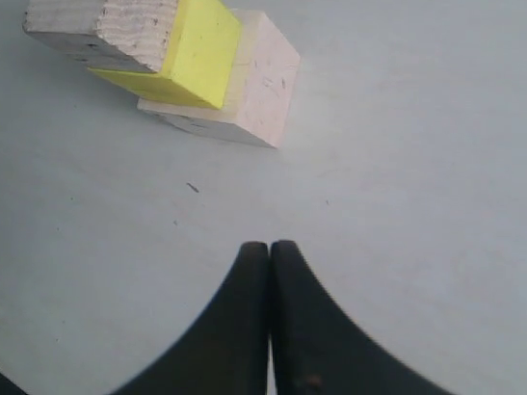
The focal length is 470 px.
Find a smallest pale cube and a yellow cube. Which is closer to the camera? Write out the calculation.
Smallest pale cube: pixel (250, 118), depth ~ 31.9 cm
Yellow cube: pixel (193, 77), depth ~ 27.3 cm
Depths: 27.3 < 31.9
Closer to the camera: yellow cube
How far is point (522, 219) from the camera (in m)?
0.295
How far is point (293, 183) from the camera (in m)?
0.360
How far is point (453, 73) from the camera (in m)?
0.330
